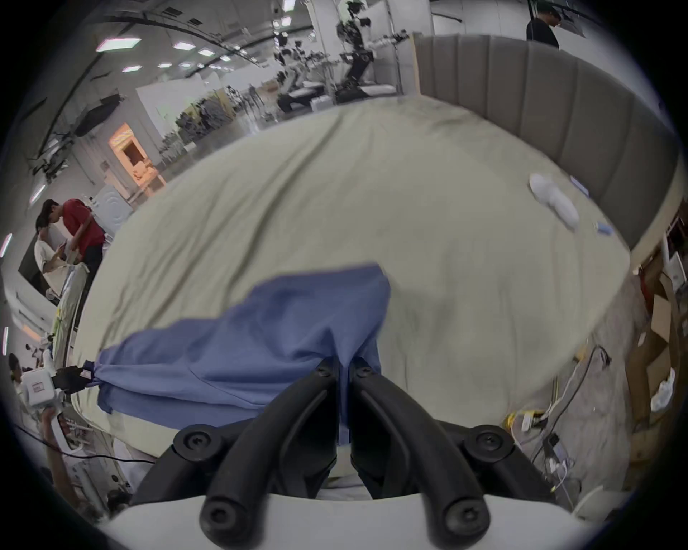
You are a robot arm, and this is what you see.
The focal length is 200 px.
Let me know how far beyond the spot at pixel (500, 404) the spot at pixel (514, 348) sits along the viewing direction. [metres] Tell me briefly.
The gap is 0.024 meters.
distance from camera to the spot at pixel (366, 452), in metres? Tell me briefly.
That's 0.067 meters.
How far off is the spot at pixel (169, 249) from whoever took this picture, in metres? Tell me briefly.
0.354 meters.
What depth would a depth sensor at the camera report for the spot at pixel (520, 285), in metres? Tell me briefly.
Somewhere near 0.180 meters.
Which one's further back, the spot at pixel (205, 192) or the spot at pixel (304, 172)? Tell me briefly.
The spot at pixel (205, 192) is more distant.
